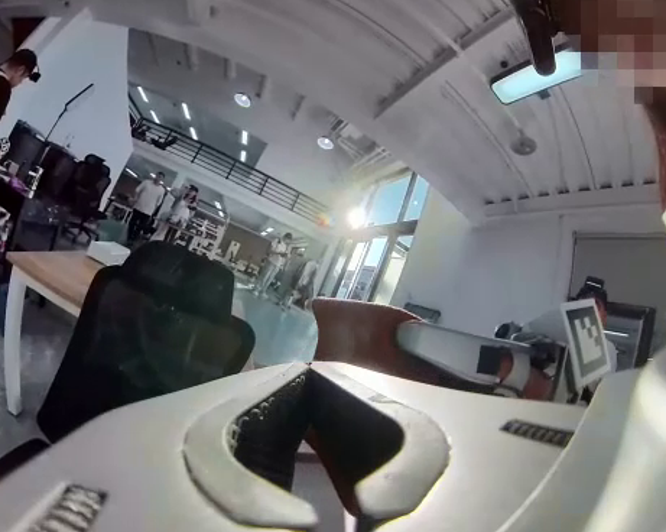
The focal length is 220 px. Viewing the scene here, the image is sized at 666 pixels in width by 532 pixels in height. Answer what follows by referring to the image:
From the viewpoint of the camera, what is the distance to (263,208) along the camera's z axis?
256.59 inches

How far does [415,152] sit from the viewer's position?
2.18 m

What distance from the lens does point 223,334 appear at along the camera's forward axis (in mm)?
565

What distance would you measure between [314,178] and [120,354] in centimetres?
746.4

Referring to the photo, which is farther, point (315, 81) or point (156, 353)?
point (315, 81)

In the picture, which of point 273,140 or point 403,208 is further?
point 273,140

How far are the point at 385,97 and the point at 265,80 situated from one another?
4893mm

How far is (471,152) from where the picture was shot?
2.00m

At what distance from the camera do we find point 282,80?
1579 mm

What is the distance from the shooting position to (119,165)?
3291 mm

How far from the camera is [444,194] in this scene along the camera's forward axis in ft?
8.37

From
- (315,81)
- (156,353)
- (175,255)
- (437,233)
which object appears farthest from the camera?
(437,233)

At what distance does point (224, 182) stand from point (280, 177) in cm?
186.1

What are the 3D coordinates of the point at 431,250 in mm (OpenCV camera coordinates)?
(1612, -241, 3473)

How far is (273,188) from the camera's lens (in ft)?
22.12

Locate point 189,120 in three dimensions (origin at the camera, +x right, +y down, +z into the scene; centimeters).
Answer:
(-434.4, -455.4, 513.0)

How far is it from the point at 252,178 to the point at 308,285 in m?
3.94

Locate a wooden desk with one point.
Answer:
(48, 272)
